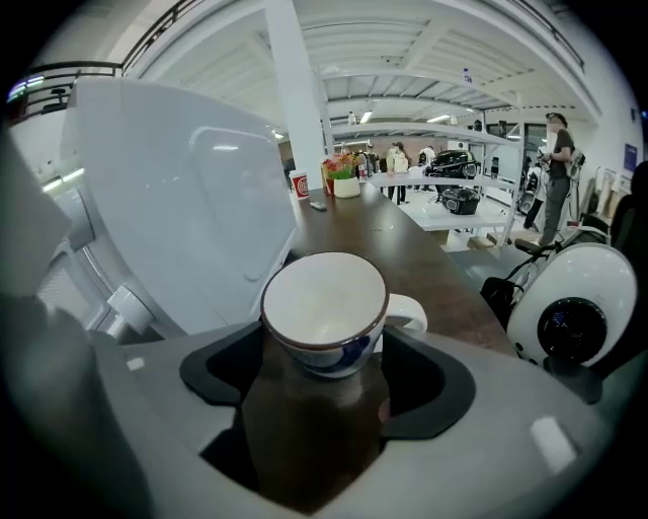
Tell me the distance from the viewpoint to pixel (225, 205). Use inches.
That's 5.1 in.
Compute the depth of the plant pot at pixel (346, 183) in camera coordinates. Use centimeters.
Its depth is about 58.9 cm.
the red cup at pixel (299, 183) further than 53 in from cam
No
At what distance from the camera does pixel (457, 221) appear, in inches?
It's 45.0 in away.
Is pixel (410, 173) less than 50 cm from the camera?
No
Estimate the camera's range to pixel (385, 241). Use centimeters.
26.9 cm.
